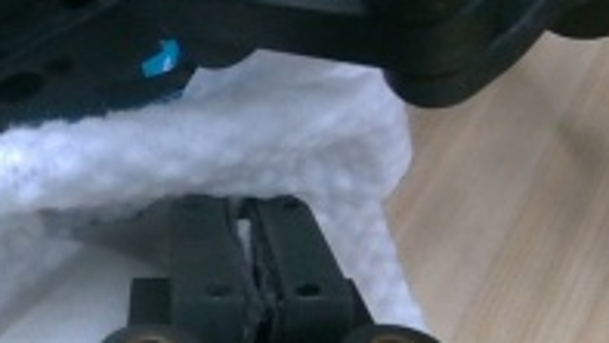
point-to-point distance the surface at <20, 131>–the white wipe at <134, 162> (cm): 1.3
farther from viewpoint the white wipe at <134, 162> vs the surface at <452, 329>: surface at <452, 329>
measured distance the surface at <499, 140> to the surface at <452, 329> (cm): 5.0
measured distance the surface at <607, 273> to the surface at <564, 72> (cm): 5.6
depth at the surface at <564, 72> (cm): 18.3
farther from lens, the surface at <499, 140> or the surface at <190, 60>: surface at <499, 140>
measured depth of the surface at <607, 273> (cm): 15.2
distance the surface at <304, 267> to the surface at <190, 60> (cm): 2.5
